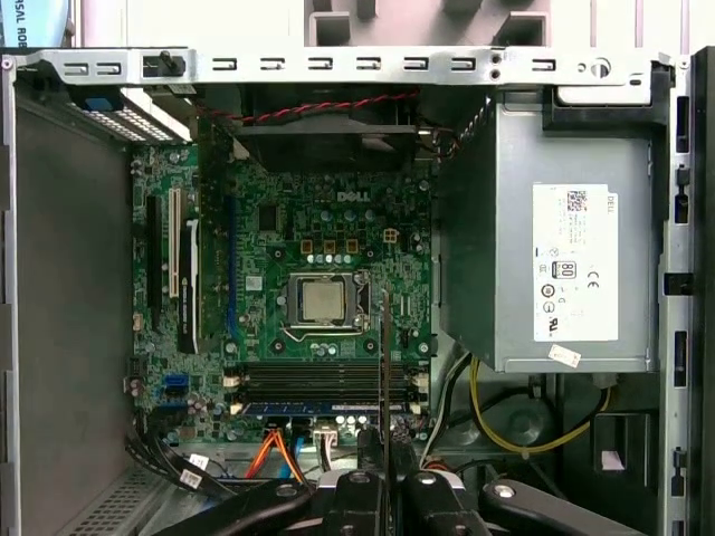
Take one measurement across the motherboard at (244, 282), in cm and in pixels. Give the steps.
Real size ≈ 24.1 cm
Edges: (134, 280), (431, 286)
Size in pixels = √((431 − 134)² + (286 − 280)²) = 297 px
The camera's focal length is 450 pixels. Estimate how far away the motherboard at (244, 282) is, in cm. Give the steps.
Distance from the camera = focal length × real size / size in pixels = 450 × 24.1 / 297 = 36.5 cm
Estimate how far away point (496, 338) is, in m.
0.219
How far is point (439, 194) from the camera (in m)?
0.361
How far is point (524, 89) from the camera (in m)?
0.214
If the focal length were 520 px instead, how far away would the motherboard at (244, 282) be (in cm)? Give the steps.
Distance from the camera = focal length × real size / size in pixels = 520 × 24.1 / 297 = 42.2 cm
